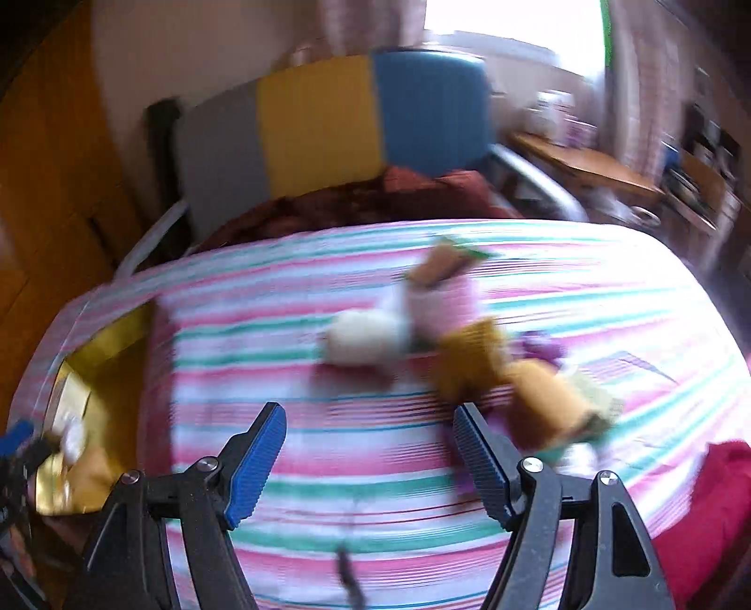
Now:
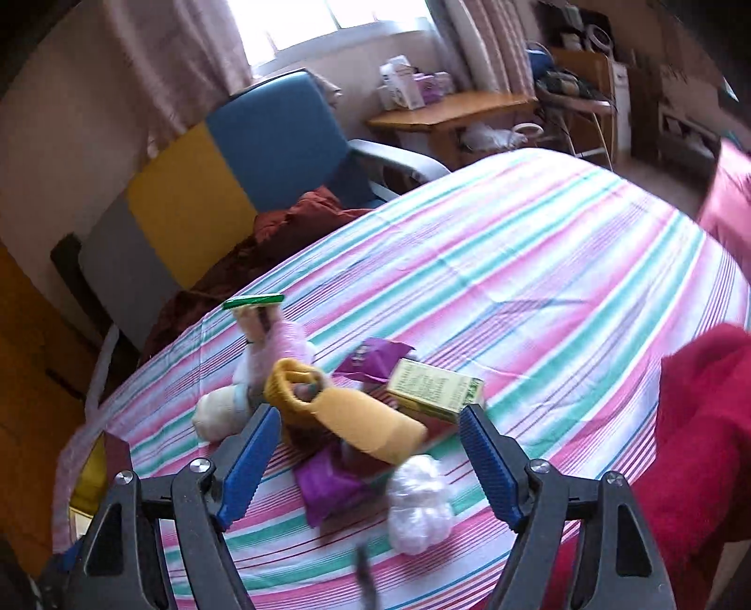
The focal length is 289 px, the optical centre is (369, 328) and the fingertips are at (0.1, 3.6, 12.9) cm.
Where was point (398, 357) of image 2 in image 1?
[557, 357]
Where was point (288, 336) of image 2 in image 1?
[472, 293]
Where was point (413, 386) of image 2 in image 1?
[578, 386]
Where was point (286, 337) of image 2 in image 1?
[470, 293]
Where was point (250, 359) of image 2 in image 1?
[409, 296]
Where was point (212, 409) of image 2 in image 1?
[361, 329]
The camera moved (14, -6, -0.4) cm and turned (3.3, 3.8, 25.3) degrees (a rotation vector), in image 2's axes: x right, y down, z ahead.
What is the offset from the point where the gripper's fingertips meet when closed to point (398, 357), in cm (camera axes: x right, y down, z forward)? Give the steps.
Same point in image 1: (557, 357)
Lens distortion: too large to triangulate
Depth by eye ≈ 25.4 cm
Right of the camera = (x − centre x) × depth / focal length = (398 − 369) × 25.4 / 289 = 2.5 cm
Down from the camera = (y − centre y) × depth / focal length = (357 − 328) × 25.4 / 289 = 2.5 cm
From the fingertips = (right, down, depth) − fingertips = (2.5, 2.5, 25.4) − (0.1, 3.6, 12.9) = (2.4, -1.1, 12.5) cm
Between the fingers? no
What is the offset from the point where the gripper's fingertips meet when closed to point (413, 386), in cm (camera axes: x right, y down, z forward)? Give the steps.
Same point in image 1: (578, 386)
Lens distortion: too large to triangulate
Depth by eye ≈ 21.1 cm
Right of the camera ≈ 3.3 cm
Down from the camera ≈ 4.4 cm
From the fingertips = (right, down, depth) − fingertips = (3.3, 4.4, 21.1) − (0.1, 3.6, 12.9) = (3.2, 0.8, 8.2) cm
Between the fingers? no
